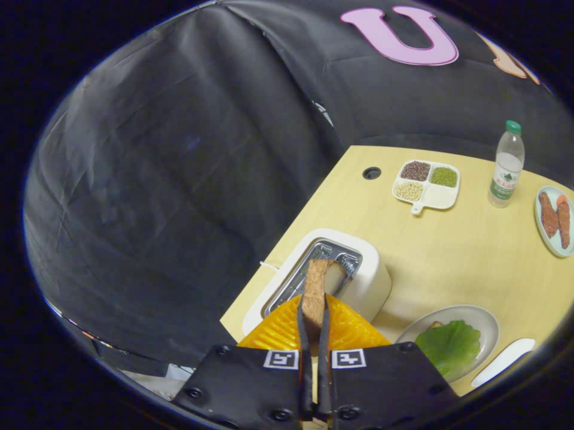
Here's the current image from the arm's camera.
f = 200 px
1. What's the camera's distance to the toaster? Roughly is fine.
That's 185 mm.
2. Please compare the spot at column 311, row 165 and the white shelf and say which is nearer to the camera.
I can't find the white shelf in this picture.
